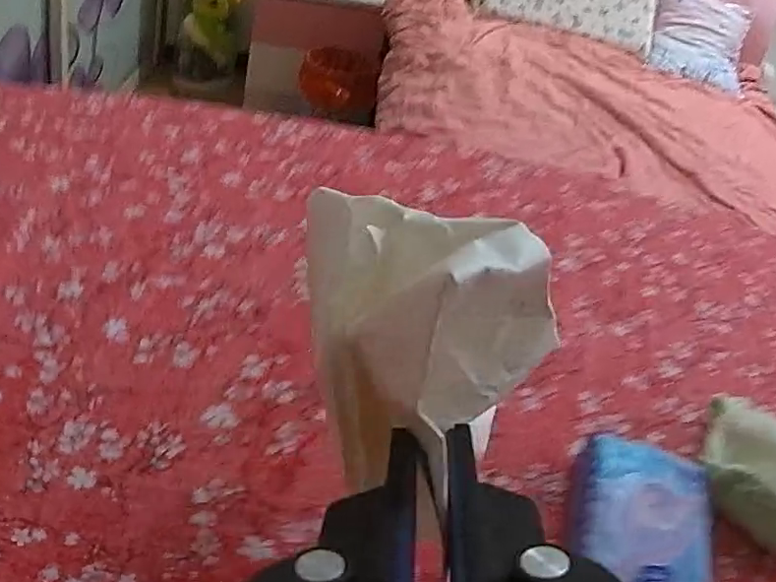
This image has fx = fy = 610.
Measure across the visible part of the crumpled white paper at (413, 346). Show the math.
True span ≈ 5.1 cm
Edges: (314, 346), (556, 346)
Span in the image = 556 - 314 = 242 px
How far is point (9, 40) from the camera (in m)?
0.995
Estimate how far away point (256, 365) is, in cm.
23.4
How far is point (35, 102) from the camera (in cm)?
34.1
